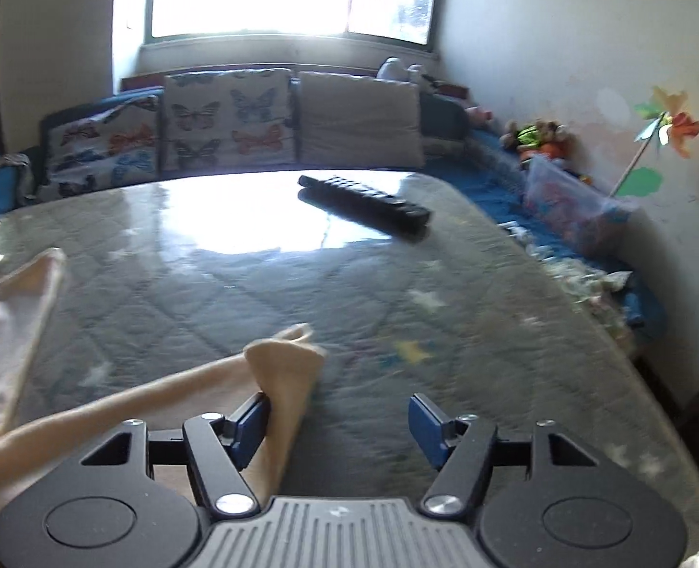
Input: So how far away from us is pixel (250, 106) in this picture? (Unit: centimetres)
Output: I'd say 140.3 centimetres.
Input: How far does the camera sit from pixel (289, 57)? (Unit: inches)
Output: 78.7 inches from the camera.
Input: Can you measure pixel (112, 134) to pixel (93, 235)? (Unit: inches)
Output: Straight line: 54.4 inches.
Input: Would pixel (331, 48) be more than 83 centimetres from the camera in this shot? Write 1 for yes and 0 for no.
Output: 1
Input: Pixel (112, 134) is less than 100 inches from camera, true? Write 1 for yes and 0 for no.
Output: 1
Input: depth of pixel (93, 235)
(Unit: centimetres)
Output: Approximately 29.9 centimetres.
